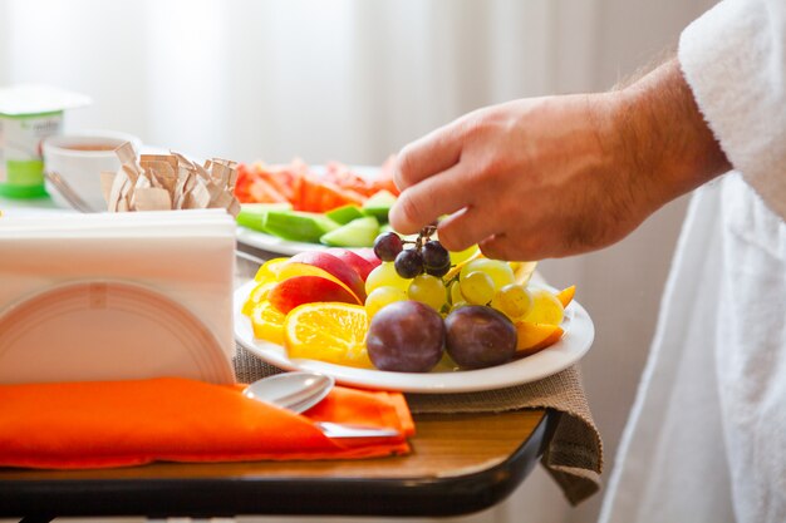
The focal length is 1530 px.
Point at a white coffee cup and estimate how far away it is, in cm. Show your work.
Location: (84, 162)
Endpoints: (47, 188), (129, 134)
Size in the image = sqrt((129 - 47)**2 + (188 - 134)**2) = 98 px
Actual size ~ 9.5 cm
Distance from the camera = focal length * actual size / size in the image = 1530 * 9.5 / 98 = 148.3 cm
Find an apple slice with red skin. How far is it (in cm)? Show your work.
Location: (308, 292)
Endpoints: (268, 295), (353, 294)
Size in the image = sqrt((353 - 268)**2 + (295 - 294)**2) = 85 px
Actual size ~ 6.1 cm
Distance from the camera = focal length * actual size / size in the image = 1530 * 6.1 / 85 = 109.8 cm
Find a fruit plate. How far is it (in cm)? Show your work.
Location: (431, 379)
Endpoints: (237, 341), (579, 359)
Size in the image = sqrt((579 - 237)**2 + (359 - 341)**2) = 342 px
Actual size ~ 22.8 cm
Distance from the camera = focal length * actual size / size in the image = 1530 * 22.8 / 342 = 102.0 cm
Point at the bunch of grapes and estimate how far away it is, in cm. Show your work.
Location: (447, 310)
Endpoints: (367, 292), (525, 315)
Size in the image = sqrt((525 - 367)**2 + (315 - 292)**2) = 160 px
Actual size ~ 11.1 cm
Distance from the camera = focal length * actual size / size in the image = 1530 * 11.1 / 160 = 106.1 cm
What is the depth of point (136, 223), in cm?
98.2
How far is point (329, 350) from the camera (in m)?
1.031
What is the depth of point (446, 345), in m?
1.027
